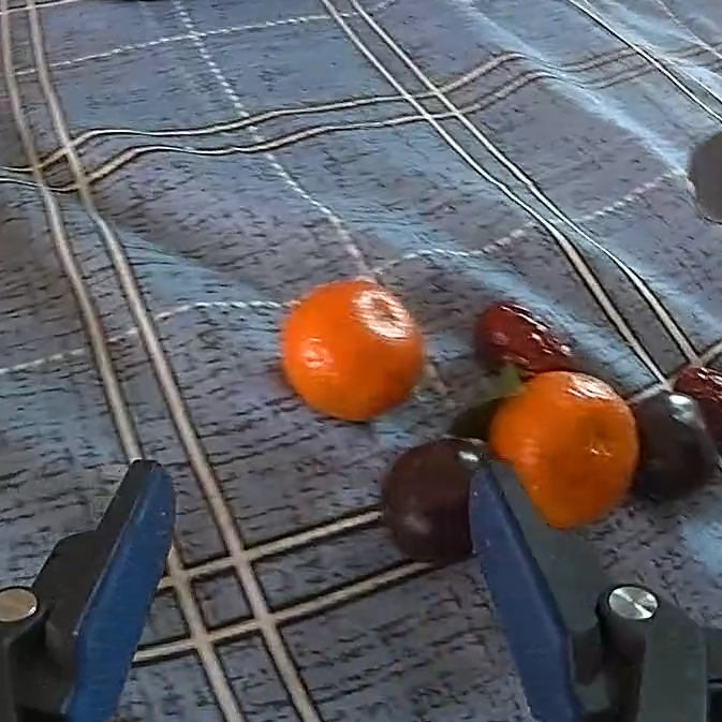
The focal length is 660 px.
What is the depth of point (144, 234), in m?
0.201
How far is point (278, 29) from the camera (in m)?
0.286
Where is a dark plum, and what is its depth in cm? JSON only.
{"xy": [429, 498], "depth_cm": 13.5}
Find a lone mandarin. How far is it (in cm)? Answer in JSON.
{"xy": [350, 348], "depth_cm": 15.1}
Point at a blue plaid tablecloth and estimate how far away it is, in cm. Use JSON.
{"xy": [541, 96], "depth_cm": 26.6}
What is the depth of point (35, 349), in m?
0.172
